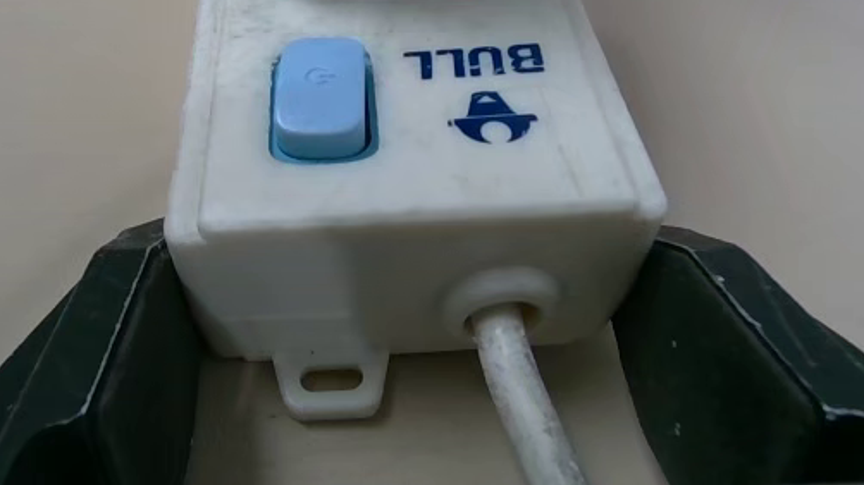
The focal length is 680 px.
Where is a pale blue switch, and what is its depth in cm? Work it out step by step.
Location: (320, 71)
Edges: (274, 98), (365, 98)
Size in pixels = 365 − 274 = 91 px
Actual size ≈ 1.1 cm
Distance from the camera = focal length × actual size / size in pixels = 680 × 1.1 / 91 = 8.2 cm
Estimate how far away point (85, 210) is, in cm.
11.3
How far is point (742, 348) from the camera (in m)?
0.065
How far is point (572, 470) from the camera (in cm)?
7.3
